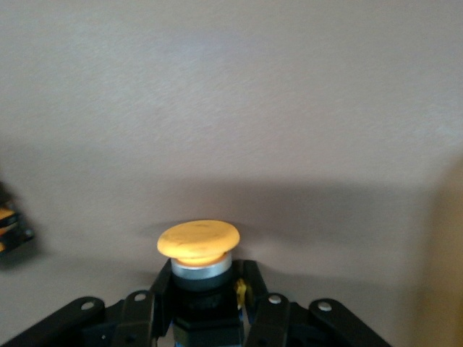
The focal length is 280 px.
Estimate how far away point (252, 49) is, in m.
0.14
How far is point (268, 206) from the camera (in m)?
0.15
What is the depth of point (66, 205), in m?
0.15
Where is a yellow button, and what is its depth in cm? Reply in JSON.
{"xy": [198, 242], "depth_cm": 13.1}
